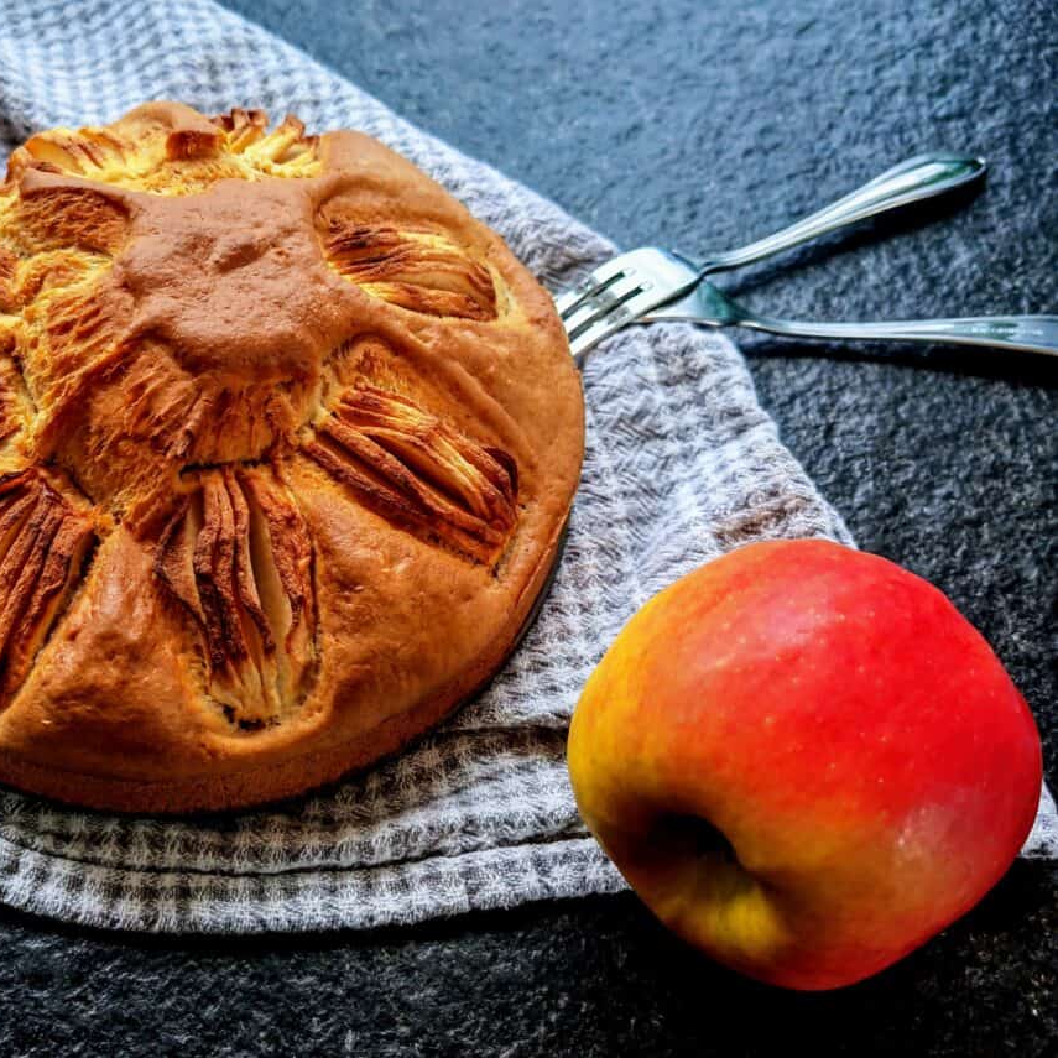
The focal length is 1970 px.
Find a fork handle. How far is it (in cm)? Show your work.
Location: (864, 204)
Opposite edges: (703, 272), (983, 160)
Span in the image = √((983 - 703)² + (272 - 160)²) = 302 px
Real span ≈ 8.3 cm
Depth = focal length × real span / span in the image = 1970 × 8.3 / 302 = 54.1 cm
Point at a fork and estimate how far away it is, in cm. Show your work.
Location: (678, 272)
Opposite edges: (564, 319), (979, 159)
Span in the image = √((979 - 564)² + (319 - 159)²) = 445 px
Real span ≈ 11.7 cm
Depth = focal length × real span / span in the image = 1970 × 11.7 / 445 = 51.8 cm
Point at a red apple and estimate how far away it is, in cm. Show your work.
Location: (806, 761)
Opposite edges: (585, 693), (1026, 828)
Span in the image = √((1026 - 585)² + (828 - 693)²) = 461 px
Real span ≈ 9.2 cm
Depth = focal length × real span / span in the image = 1970 × 9.2 / 461 = 39.3 cm
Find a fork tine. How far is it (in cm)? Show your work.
Location: (603, 308)
Opposite edges: (568, 334), (637, 282)
Span in the image = √((637 - 568)² + (334 - 282)²) = 86 px
Real span ≈ 2.2 cm
Depth = focal length × real span / span in the image = 1970 × 2.2 / 86 = 50.4 cm
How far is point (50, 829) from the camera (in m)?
0.44
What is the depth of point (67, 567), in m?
0.42
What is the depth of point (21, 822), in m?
0.44
